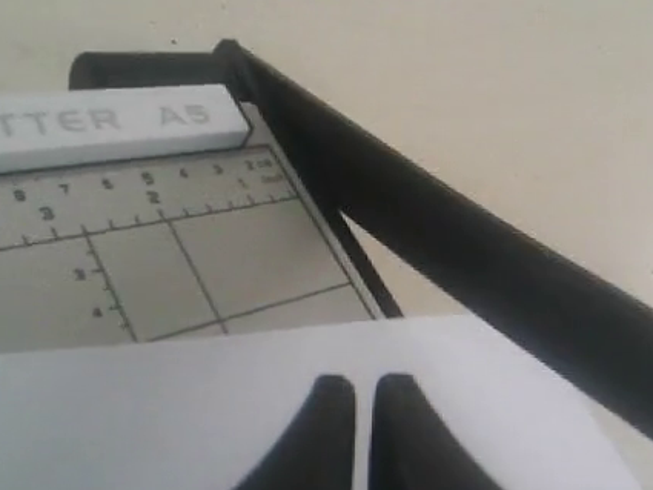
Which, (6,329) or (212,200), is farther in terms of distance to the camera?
(212,200)

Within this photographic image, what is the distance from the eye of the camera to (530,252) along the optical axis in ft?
0.539

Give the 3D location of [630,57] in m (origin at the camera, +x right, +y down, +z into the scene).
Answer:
(0.192, -0.118, 0.472)

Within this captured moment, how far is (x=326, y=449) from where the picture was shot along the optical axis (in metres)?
0.089

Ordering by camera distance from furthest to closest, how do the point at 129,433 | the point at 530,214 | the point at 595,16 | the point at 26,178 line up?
1. the point at 595,16
2. the point at 530,214
3. the point at 26,178
4. the point at 129,433

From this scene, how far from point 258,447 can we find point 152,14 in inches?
7.91

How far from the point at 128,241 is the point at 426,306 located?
0.118 meters

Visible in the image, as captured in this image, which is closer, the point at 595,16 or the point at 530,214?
the point at 530,214

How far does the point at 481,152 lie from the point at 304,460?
26.8cm

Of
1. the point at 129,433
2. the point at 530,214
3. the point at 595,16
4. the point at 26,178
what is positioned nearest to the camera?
the point at 129,433

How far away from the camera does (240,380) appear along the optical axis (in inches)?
6.70

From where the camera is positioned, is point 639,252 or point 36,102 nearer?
point 36,102

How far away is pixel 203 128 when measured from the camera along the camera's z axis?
198mm

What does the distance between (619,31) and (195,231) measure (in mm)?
402

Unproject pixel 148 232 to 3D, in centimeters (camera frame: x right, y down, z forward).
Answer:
(-4.2, -0.3, 18.2)

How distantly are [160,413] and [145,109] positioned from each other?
78 mm

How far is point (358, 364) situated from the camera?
0.186 meters

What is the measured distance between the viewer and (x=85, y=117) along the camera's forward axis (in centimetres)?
18.3

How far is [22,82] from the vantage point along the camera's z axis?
0.252m

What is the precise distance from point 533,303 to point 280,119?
0.097m

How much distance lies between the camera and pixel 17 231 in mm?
168

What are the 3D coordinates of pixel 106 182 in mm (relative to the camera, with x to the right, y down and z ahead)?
(-52, -15, 185)

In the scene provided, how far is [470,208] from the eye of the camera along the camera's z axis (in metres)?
0.178
